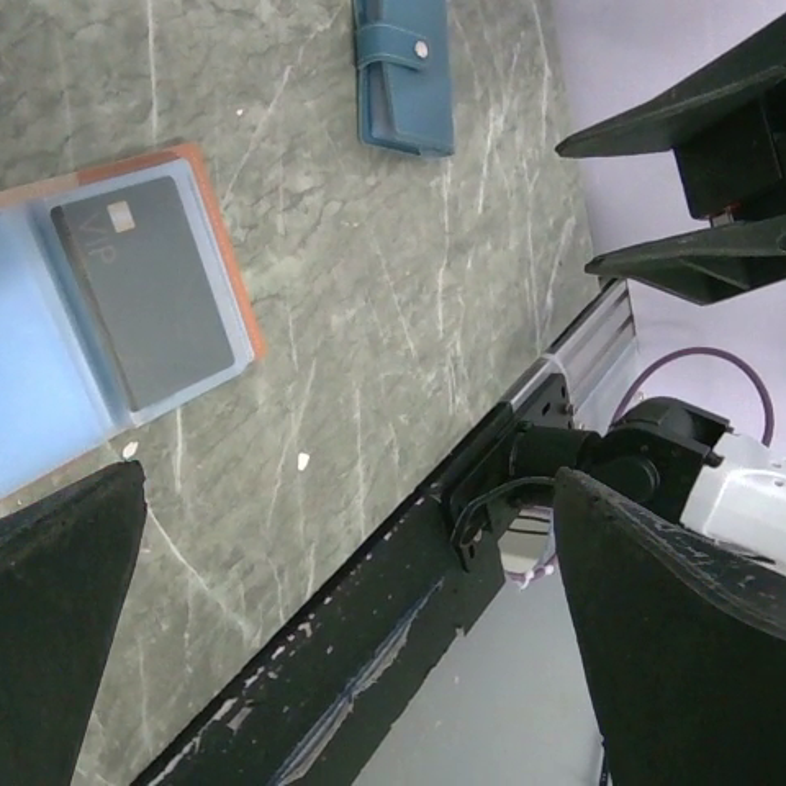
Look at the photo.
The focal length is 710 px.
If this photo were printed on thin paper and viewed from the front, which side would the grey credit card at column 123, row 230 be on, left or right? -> Left.
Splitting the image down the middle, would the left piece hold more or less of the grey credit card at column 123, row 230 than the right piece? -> More.
